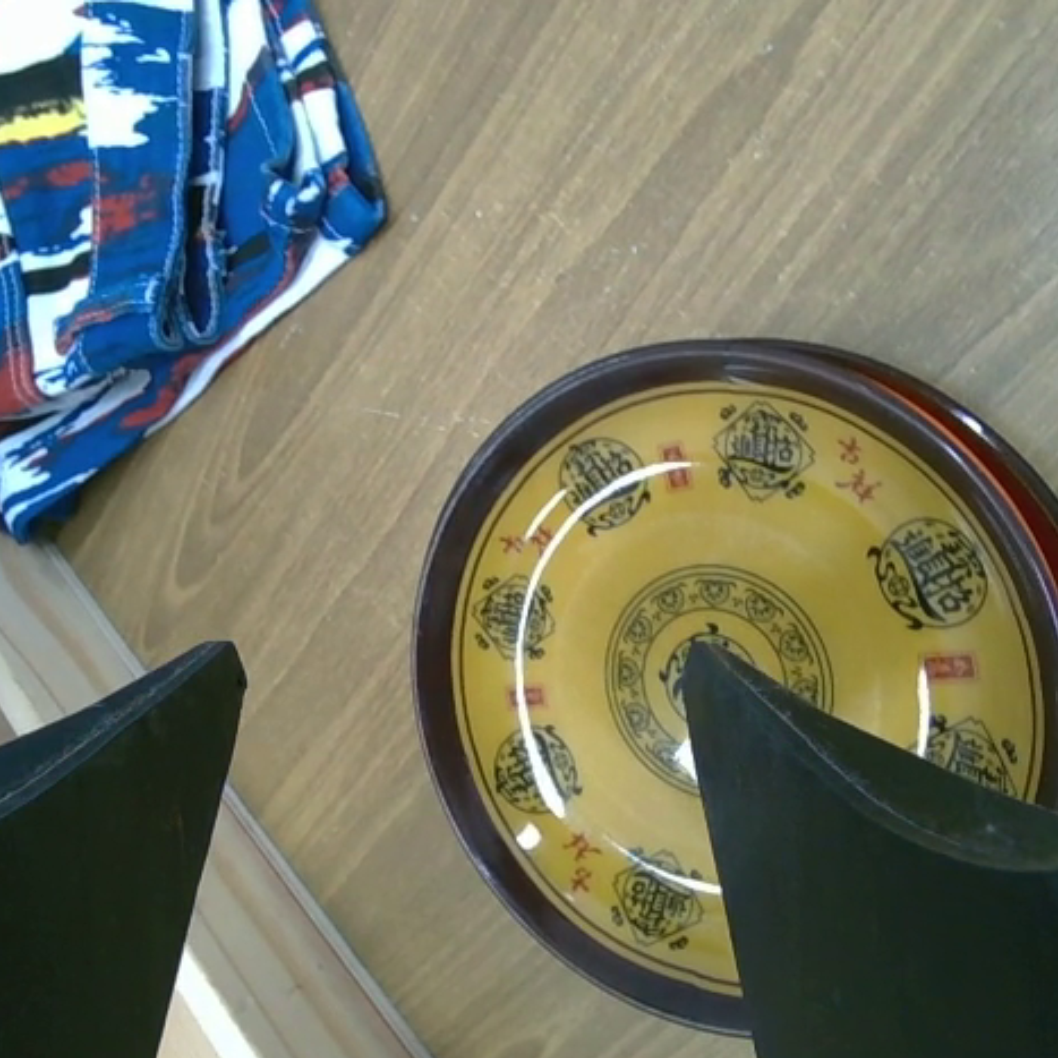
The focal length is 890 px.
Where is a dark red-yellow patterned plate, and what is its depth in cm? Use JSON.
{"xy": [741, 524], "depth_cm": 20.1}
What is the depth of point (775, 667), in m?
0.20
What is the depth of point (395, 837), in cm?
29.6
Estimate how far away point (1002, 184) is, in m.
0.19
